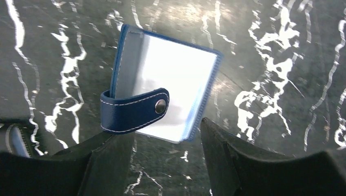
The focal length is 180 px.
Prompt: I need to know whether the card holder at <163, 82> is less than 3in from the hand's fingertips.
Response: yes

